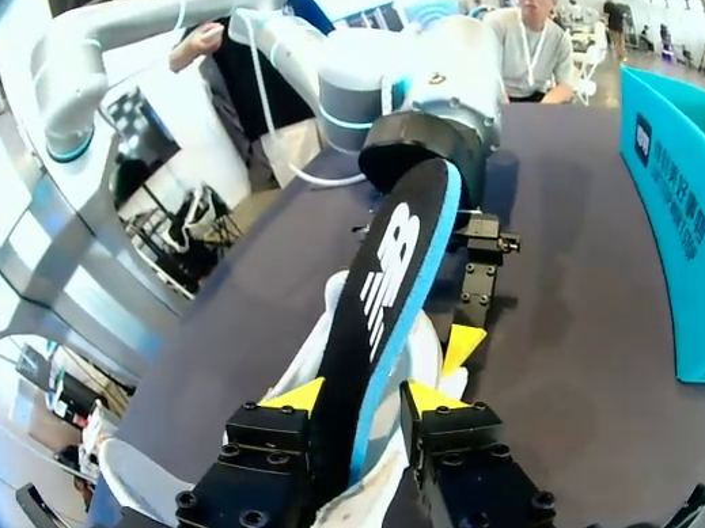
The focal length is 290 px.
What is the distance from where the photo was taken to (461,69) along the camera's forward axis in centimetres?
20.1

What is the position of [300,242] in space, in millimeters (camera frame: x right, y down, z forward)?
(-76, -32, 414)

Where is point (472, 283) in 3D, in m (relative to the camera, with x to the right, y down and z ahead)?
(0.078, 0.012, 0.175)

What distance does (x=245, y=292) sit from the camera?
38.8 cm

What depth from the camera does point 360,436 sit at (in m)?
0.089

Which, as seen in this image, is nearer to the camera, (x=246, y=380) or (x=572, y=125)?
(x=246, y=380)

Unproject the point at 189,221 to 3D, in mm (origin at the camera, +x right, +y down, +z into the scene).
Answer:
(-1163, -308, 1789)

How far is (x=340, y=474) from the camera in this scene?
0.086 metres

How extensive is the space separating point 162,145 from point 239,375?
8.689 ft

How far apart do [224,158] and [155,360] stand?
2.955 m

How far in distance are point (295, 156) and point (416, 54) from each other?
742mm

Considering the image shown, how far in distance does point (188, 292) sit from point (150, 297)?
3.877ft

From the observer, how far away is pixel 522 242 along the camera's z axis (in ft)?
0.829

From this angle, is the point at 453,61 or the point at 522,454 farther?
the point at 453,61

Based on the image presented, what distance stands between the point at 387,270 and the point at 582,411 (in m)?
0.176

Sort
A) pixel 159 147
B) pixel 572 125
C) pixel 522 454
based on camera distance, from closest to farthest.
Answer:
pixel 522 454
pixel 572 125
pixel 159 147

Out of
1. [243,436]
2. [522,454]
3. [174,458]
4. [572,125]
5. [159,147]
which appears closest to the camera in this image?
[243,436]

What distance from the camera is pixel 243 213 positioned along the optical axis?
2839 millimetres

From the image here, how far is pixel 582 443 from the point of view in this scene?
0.379 ft

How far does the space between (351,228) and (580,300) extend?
290mm

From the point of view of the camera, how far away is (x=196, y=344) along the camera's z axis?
35.8 centimetres

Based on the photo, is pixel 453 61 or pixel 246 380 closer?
pixel 453 61

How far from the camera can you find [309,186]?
546 millimetres
